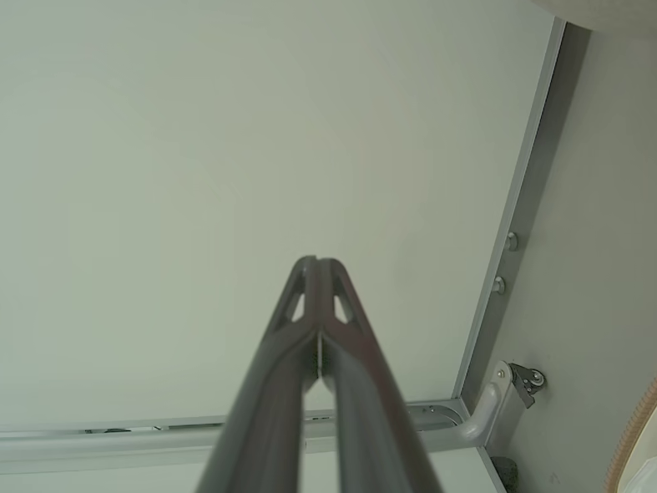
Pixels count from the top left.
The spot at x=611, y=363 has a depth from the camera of 61.5 centimetres.
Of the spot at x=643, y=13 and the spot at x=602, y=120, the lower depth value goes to the spot at x=643, y=13.
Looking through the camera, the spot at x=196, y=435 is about 85.7 centimetres away.
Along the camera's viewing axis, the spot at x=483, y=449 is 84.2 centimetres out.
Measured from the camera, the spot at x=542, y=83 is 63.0 centimetres away.
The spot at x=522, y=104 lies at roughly 64.1 centimetres from the camera.
